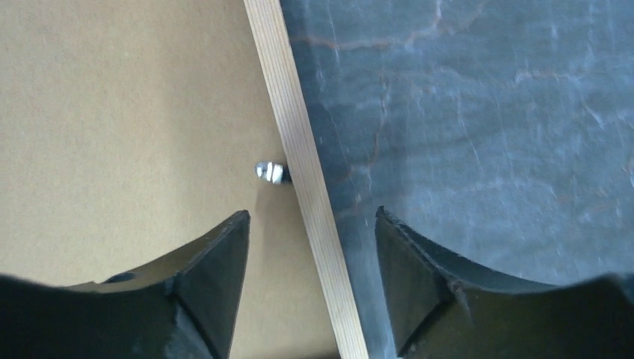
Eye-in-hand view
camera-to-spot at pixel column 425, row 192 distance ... 17 cm
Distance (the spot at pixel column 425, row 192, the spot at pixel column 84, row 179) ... 18 cm
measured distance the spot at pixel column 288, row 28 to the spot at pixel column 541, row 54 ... 13 cm
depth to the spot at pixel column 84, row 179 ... 17 cm
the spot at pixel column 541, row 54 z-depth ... 16 cm
